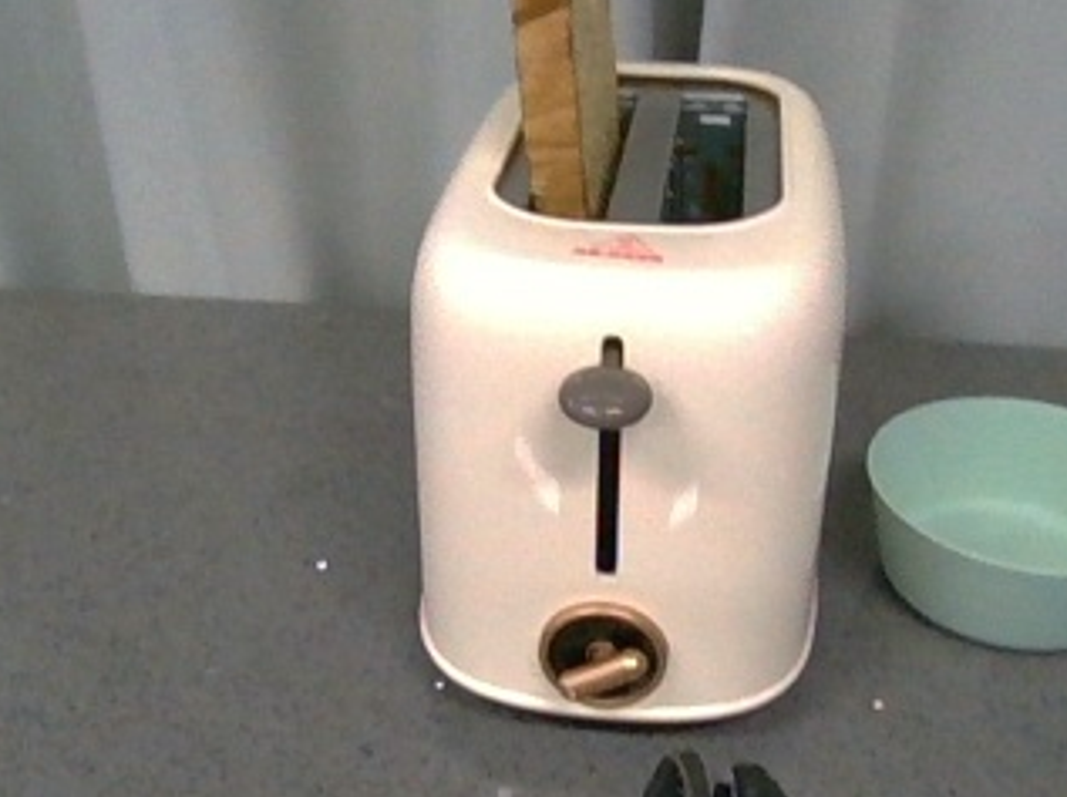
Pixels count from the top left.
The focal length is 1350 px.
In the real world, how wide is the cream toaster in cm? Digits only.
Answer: 11.9
